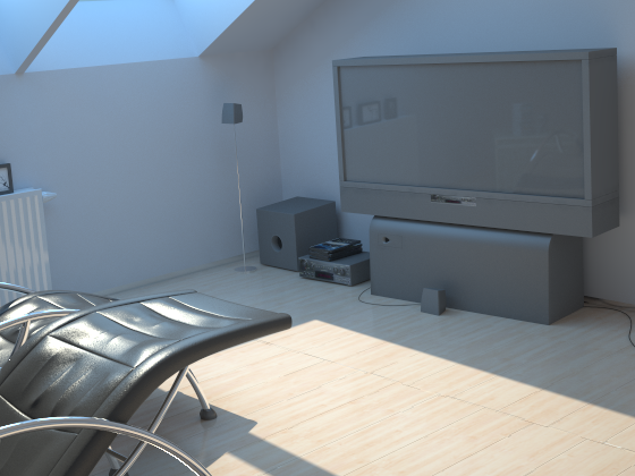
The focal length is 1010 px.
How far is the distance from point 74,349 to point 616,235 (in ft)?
10.9

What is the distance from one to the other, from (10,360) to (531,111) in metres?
3.07

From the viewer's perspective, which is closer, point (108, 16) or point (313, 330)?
point (313, 330)

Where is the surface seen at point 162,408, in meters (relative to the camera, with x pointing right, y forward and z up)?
(-0.48, 3.15, -0.53)

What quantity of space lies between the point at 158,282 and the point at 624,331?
3100 mm

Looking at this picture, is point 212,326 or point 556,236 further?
point 556,236

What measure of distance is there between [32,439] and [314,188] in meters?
4.35

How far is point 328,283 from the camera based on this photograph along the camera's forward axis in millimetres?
6567

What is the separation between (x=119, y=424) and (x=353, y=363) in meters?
2.22

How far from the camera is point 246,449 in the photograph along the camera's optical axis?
13.5ft

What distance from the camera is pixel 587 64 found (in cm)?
505

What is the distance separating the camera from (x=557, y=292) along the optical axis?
5503 mm

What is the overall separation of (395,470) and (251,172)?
150 inches

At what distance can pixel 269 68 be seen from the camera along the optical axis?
7347mm

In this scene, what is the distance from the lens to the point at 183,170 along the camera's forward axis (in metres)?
6.92

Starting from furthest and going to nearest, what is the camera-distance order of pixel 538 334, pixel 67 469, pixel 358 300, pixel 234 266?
pixel 234 266 → pixel 358 300 → pixel 538 334 → pixel 67 469

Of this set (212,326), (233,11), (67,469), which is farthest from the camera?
(233,11)

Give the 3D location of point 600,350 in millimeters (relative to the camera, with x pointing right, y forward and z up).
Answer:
(1384, 5030, -550)

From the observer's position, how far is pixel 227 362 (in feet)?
17.0

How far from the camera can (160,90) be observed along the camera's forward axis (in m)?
6.71

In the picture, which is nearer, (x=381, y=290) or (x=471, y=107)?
(x=471, y=107)

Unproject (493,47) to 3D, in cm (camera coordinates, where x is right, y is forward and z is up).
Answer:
(104, 593, 113)

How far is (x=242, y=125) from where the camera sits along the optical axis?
7.23m
